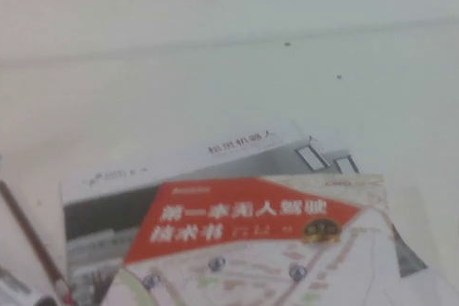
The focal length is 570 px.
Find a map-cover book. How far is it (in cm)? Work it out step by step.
Pixel: (310, 239)
Edge pixels: (135, 240), (397, 240)
Span in the image = 397 - 135 = 262 px
Physical span: about 17.8 cm
Depth = focal length * physical span / span in the image = 570 * 17.8 / 262 = 38.7 cm
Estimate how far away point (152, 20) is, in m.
0.799
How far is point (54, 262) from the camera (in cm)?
41.7
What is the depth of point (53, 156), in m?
0.567
